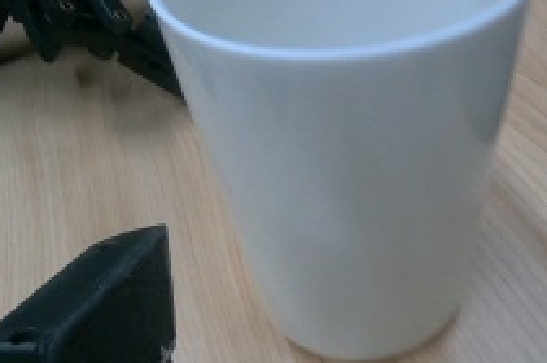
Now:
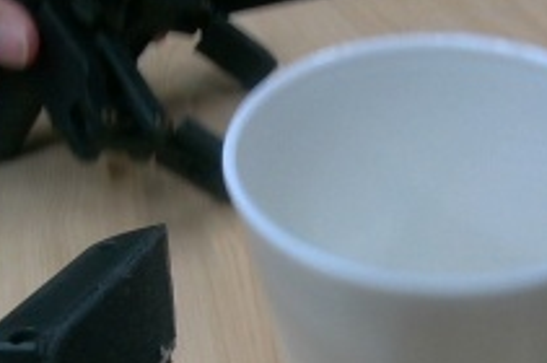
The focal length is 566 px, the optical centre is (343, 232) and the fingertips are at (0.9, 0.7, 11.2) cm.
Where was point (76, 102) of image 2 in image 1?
out of view
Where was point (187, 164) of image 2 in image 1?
[149, 62]
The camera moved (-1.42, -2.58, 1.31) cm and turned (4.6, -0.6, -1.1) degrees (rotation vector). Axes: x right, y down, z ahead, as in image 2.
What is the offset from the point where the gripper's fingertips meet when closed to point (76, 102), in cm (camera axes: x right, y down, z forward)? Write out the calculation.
Same point in image 1: out of view, so can't triangulate
Estimated depth ≈ 19.7 cm
Right of the camera = (x − centre x) × depth ÷ focal length = (76 − 343) × 19.7 ÷ 566 = -9.3 cm
Down from the camera = (y − centre y) × depth ÷ focal length = (102 − 232) × 19.7 ÷ 566 = -4.5 cm
Offset = (right, down, depth) − fingertips = (-9.3, -4.5, 19.7) − (0.9, 0.7, 11.2) = (-10.2, -5.2, 8.5) cm
Would closing now pinch that exact spot? no
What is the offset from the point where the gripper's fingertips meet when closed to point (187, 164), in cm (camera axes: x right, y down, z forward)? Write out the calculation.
Same point in image 1: (149, 62)
Lens distortion: small
Without the rotation = (149, 62) rotated by (-4.6, 0.6, 1.1) degrees = (162, 107)
Parallax in y = 107 − 164 = -57 px
Pixels from centre = 107 − 232 = -125 px
Depth = (focal length × move down − pixels from centre × move ahead) ÷ parallax = (566 × (-2.58) − (-125) × 1.31) ÷ (-57) = (-1460.28 − (-163.75)) ÷ (-57) = -1296.53 ÷ (-57) = 22.7 cm
Right of the camera = (x − centre x) × depth ÷ focal length = (187 − 343) × 22.7 ÷ 566 = -6.3 cm
Down from the camera = (y − centre y) × depth ÷ focal length = (164 − 232) × 22.7 ÷ 566 = -2.7 cm
Offset = (right, down, depth) − fingertips = (-6.3, -2.7, 22.7) − (0.9, 0.7, 11.2) = (-7.2, -3.4, 11.5) cm
Would closing now pinch that exact spot? no
